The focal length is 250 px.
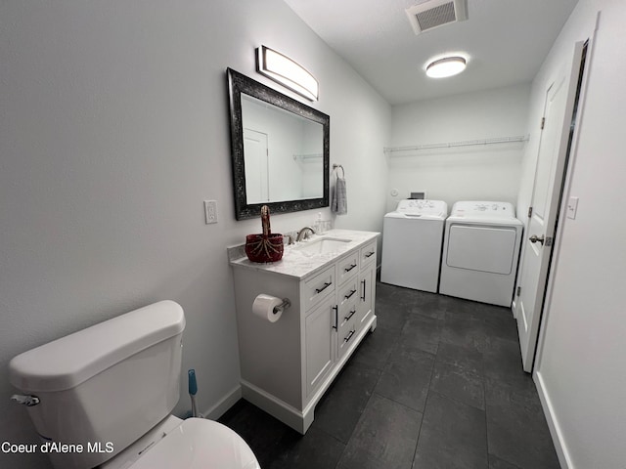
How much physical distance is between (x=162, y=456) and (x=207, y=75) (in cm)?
150

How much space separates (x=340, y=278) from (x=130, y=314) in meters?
1.06

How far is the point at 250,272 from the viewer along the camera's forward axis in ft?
4.34

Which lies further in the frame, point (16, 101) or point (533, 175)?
point (533, 175)

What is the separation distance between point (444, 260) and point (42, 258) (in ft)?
10.3

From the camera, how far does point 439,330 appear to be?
87.1 inches

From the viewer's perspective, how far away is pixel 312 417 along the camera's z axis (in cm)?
136

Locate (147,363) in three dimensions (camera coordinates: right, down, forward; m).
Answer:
(-0.56, 0.43, 0.83)

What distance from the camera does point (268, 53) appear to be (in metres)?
1.40

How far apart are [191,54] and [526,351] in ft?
8.57

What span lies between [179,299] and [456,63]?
286 cm

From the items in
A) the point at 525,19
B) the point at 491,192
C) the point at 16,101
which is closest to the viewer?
the point at 16,101

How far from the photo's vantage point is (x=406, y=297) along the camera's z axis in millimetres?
2873

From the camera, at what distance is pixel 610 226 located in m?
0.94

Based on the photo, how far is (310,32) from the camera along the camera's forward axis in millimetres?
1824

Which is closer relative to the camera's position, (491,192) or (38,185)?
(38,185)

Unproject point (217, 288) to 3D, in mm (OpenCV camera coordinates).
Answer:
(-512, 291, 1335)

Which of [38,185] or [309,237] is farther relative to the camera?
[309,237]

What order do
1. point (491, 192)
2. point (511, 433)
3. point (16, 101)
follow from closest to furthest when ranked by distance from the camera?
point (16, 101) → point (511, 433) → point (491, 192)

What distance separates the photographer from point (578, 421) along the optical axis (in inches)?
41.1

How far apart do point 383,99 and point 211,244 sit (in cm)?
305

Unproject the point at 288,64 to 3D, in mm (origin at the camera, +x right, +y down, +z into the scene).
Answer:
(-153, -1038, 1522)

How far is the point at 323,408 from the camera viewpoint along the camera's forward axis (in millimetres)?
1446
